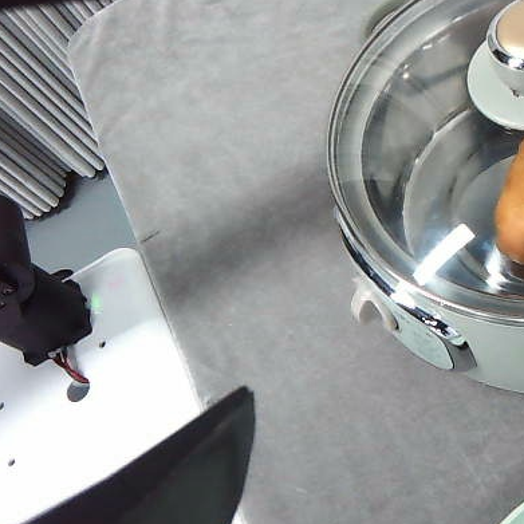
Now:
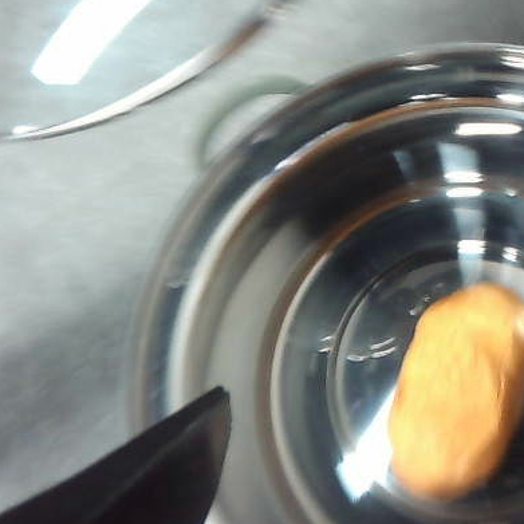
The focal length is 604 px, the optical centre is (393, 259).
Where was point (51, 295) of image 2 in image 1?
[219, 183]
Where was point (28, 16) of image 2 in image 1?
out of view
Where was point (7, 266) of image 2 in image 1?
[184, 164]
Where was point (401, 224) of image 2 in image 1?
hidden
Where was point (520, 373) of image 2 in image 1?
out of view
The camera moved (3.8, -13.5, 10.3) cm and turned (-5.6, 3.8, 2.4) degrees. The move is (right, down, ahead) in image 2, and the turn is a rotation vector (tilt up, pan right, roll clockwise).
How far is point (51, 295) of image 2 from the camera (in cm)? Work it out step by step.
Match in image 1: (219, 183)
Lens distortion: small
Without the rotation = (219, 183) rotated by (5.6, -3.8, -2.4) degrees = (167, 128)
Shift in y = 128 - 295 = -167 px
Pixels from centre = 128 - 259 = -131 px
Depth = (focal length * move down - pixels from centre * move ahead) / shift = (604 * (-13.5) - (-131) * 10.3) / (-167) = (-8154 - (-1349.3)) / (-167) = -6804.7 / (-167) = 40.7 cm
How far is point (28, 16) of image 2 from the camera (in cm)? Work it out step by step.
Match in image 1: out of view, so can't triangulate
Depth by eye ~ 50.8 cm
